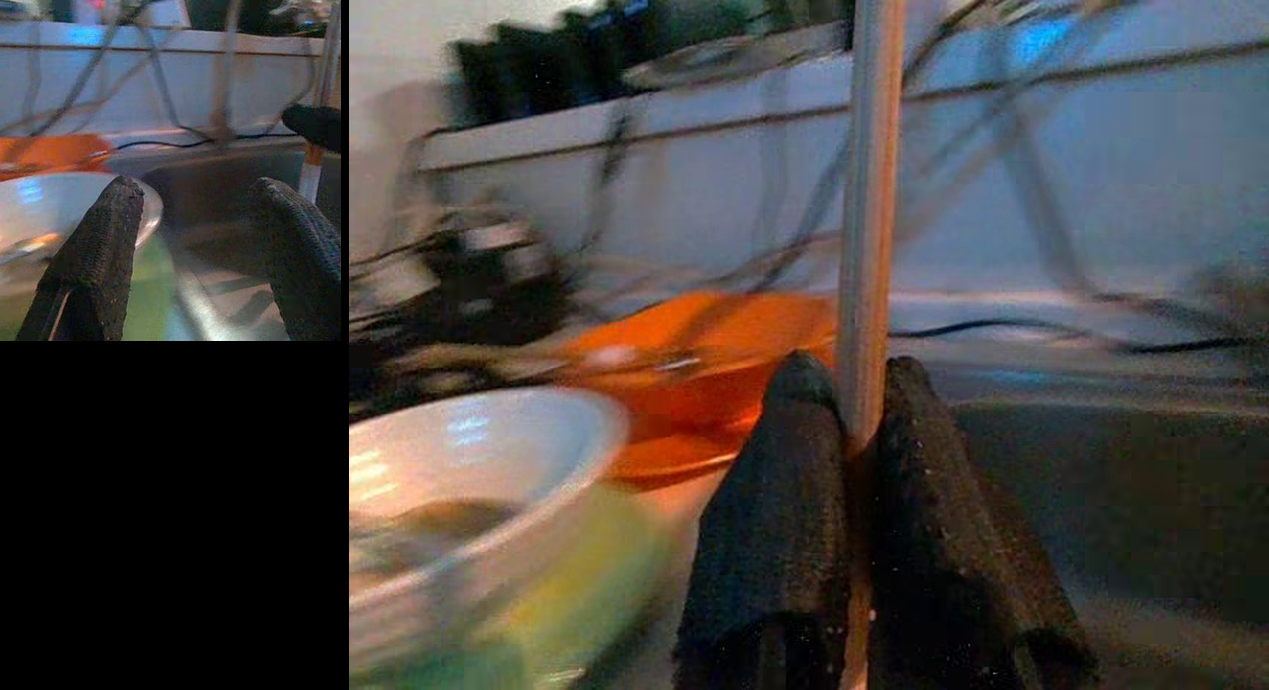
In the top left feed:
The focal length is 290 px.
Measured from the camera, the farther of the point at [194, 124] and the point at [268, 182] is the point at [194, 124].
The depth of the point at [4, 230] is 8.8 inches.
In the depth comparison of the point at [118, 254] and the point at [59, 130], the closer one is the point at [118, 254].
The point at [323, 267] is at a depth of 2.4 inches.
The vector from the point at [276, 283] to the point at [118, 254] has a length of 1.7 inches.
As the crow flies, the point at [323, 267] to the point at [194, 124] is 22.5 inches.
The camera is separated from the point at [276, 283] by 3.1 inches.
